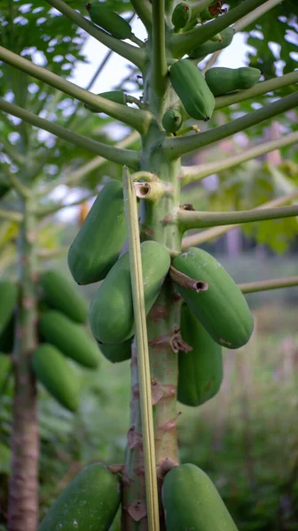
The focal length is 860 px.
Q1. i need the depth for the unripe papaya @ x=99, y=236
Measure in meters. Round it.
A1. 1.67 m

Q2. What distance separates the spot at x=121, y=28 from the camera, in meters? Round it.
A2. 1.78 m

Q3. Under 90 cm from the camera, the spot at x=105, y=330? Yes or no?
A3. no

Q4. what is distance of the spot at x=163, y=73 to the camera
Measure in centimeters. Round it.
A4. 173 cm

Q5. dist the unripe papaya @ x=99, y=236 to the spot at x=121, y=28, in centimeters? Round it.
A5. 45 cm

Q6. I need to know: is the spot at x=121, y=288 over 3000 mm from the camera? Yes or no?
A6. no

